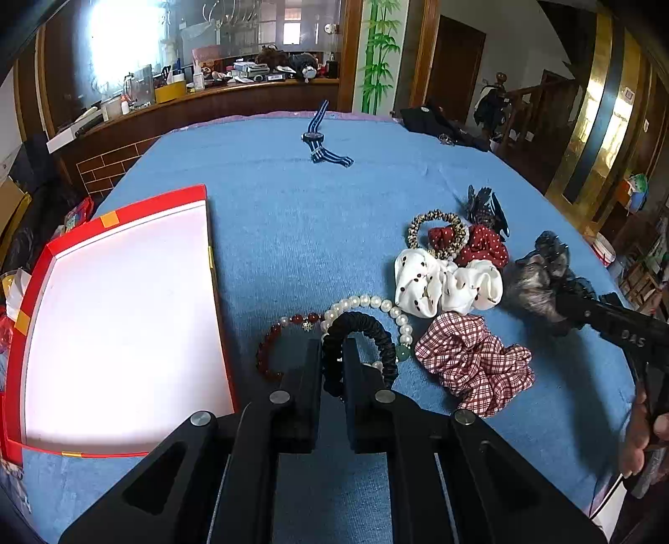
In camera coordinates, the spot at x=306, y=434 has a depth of 0.07 m.
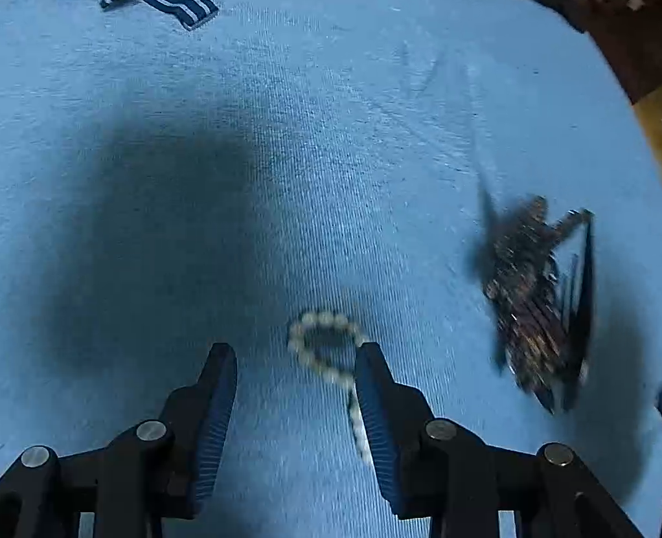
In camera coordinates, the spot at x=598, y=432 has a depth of 0.18 m.
